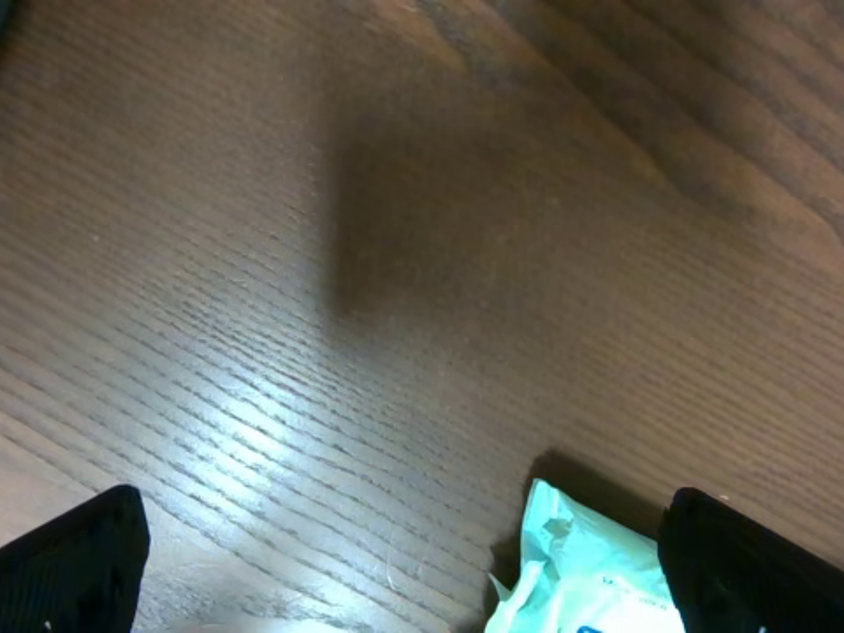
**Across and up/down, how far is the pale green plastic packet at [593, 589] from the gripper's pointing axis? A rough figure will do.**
right: 6cm, down: 9cm

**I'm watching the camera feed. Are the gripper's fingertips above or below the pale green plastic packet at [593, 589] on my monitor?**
above

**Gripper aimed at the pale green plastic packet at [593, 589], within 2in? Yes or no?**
no

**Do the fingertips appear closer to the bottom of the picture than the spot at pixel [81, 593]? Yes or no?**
no

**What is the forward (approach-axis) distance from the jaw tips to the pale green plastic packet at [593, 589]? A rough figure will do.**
5cm

